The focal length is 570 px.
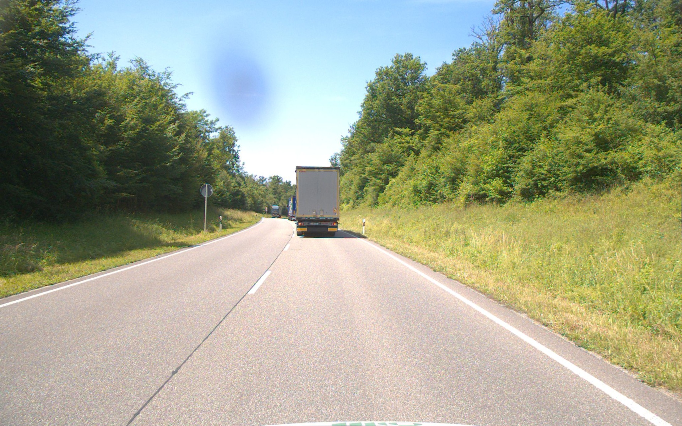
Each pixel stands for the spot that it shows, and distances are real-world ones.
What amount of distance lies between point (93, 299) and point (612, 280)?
9714 mm

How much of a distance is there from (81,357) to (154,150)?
116ft

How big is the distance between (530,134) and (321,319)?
25.4m

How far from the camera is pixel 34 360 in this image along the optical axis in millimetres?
5799

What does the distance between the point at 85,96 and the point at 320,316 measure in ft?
83.6

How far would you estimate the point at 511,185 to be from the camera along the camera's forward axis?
31894mm

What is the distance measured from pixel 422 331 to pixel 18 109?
20.6 m

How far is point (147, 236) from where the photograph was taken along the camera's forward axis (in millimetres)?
28142

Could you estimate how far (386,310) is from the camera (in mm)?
8886

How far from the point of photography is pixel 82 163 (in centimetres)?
2670

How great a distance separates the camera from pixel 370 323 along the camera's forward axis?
7878mm

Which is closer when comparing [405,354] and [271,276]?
[405,354]

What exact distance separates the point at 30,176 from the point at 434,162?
105ft

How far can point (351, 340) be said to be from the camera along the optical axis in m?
6.76

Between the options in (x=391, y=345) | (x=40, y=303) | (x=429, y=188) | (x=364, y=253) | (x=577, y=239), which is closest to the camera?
(x=391, y=345)

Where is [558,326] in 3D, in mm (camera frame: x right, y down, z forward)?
(2837, 1494, 7685)

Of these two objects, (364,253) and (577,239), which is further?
(364,253)

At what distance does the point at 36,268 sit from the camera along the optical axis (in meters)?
15.3

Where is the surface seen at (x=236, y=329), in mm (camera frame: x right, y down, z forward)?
(-1411, 1469, 7374)

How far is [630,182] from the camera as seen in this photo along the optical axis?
23435 mm

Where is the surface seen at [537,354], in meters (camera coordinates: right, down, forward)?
(2.07, 1.50, 6.21)

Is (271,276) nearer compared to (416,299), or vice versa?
(416,299)

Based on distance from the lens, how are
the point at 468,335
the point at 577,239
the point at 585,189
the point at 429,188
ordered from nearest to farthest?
the point at 468,335, the point at 577,239, the point at 585,189, the point at 429,188
